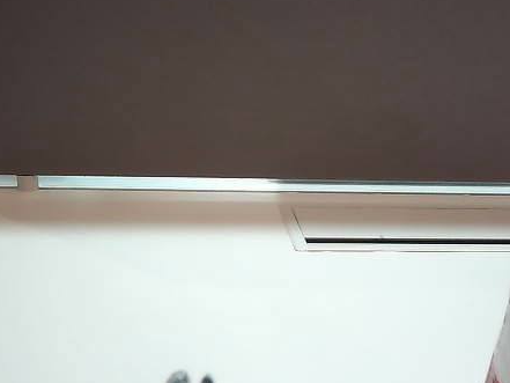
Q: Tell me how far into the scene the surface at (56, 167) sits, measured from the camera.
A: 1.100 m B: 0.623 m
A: B
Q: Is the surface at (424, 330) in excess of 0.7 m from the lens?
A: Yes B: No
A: B
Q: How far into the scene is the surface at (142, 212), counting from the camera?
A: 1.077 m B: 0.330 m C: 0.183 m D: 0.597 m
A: D
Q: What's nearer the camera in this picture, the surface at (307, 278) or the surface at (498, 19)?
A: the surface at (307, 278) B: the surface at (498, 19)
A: A
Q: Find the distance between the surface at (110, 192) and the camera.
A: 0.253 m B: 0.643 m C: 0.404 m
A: B
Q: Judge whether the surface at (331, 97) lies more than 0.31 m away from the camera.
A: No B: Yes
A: B
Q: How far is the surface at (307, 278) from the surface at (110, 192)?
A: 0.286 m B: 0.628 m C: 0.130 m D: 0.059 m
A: A
